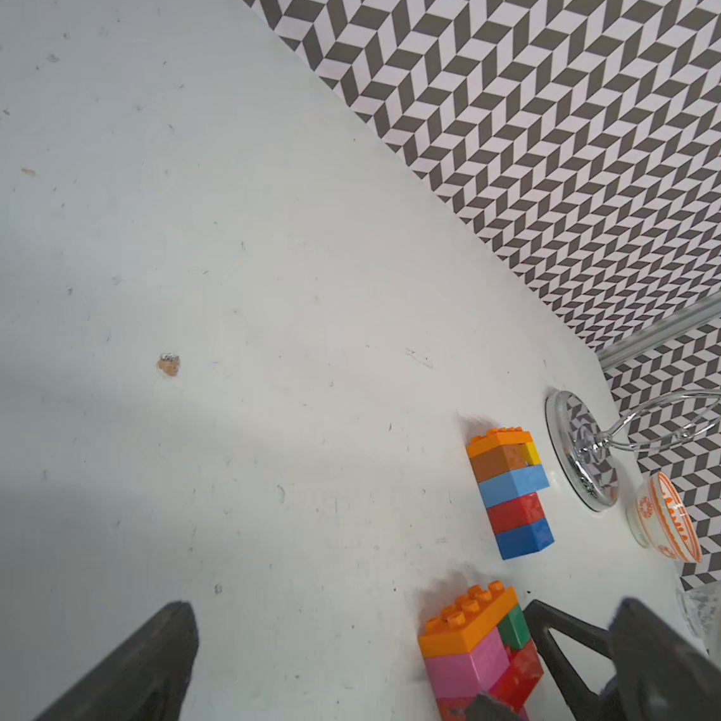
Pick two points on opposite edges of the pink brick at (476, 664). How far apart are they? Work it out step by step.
True size: about 4.4 cm
Edge pixels: (432, 685), (505, 652)
Apparent size = sqrt((505 - 432)^2 + (685 - 652)^2) = 80 px
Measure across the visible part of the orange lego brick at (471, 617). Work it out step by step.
True size: about 6.7 cm
Edge pixels: (423, 656), (509, 588)
Apparent size = sqrt((509 - 423)^2 + (656 - 588)^2) = 110 px
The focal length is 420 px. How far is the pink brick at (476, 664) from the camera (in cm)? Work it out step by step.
Depth = focal length * true size / apparent size = 420 * 4.4 / 80 = 23.1 cm
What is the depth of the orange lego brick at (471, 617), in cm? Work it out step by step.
Depth = focal length * true size / apparent size = 420 * 6.7 / 110 = 25.6 cm
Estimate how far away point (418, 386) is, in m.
0.348
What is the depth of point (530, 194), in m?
0.597
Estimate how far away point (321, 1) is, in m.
0.407
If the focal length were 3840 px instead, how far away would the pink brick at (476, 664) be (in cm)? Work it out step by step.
Depth = focal length * true size / apparent size = 3840 * 4.4 / 80 = 211.2 cm
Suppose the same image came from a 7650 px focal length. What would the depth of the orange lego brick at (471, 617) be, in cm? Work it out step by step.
Depth = focal length * true size / apparent size = 7650 * 6.7 / 110 = 466.0 cm
